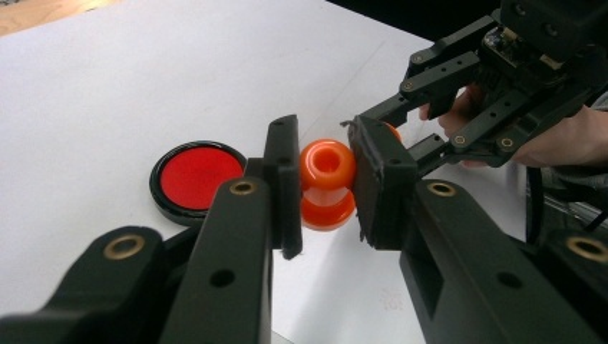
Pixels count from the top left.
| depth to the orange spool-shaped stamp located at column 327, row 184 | 101 millimeters |
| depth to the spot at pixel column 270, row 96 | 307 millimeters |
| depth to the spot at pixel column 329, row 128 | 292 millimeters |
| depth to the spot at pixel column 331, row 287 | 194 millimeters |
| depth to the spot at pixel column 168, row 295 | 63 millimeters |
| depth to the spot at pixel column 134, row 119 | 255 millimeters |
